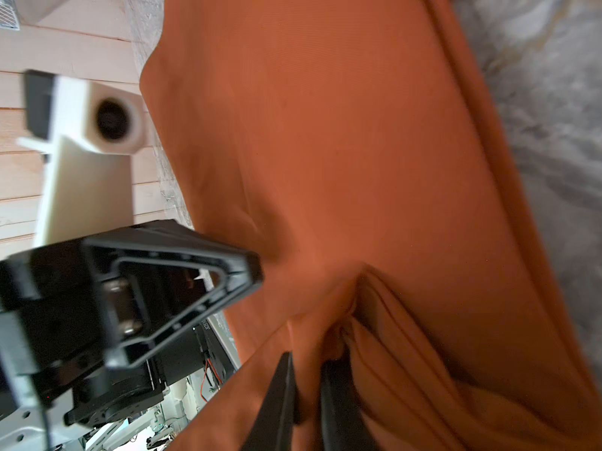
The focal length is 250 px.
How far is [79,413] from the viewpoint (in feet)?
0.884

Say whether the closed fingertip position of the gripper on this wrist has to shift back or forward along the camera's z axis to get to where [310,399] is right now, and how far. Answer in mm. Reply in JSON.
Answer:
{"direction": "back", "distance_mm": 22}

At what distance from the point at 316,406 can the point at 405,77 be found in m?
0.086

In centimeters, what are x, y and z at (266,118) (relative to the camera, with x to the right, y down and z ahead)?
(-1.4, -4.1, 10.3)

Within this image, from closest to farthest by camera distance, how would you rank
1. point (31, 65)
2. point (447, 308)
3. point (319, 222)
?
point (447, 308)
point (319, 222)
point (31, 65)

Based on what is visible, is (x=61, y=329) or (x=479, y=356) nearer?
(x=479, y=356)

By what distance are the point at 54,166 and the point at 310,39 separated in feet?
0.453

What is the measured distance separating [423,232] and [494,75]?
3.7cm

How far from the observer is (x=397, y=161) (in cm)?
6.7

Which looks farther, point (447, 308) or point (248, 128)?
point (248, 128)

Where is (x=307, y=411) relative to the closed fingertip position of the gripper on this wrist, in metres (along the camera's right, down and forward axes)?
(-0.003, -0.001, -0.024)

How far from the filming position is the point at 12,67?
411 mm

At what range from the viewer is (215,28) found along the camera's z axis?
11.9 cm

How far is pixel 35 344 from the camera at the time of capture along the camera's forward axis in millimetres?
108

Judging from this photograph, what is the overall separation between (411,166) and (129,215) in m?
0.151

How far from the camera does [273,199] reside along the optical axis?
114 mm

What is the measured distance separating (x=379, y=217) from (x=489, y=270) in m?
0.031

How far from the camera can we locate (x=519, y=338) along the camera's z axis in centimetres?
5.9

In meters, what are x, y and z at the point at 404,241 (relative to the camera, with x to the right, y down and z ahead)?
(0.031, 0.005, 0.075)

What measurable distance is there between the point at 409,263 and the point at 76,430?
0.377m

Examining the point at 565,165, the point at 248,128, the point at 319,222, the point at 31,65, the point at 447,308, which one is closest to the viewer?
the point at 565,165

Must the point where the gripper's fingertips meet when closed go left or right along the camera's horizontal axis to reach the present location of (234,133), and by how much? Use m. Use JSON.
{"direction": "left", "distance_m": 0.038}

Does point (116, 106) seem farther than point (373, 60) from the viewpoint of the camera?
Yes

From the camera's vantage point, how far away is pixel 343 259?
3.71 inches

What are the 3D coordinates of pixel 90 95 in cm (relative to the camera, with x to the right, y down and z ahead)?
(-10.0, -5.8, 12.5)

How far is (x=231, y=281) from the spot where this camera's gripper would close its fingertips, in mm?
47

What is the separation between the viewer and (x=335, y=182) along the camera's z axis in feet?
0.278
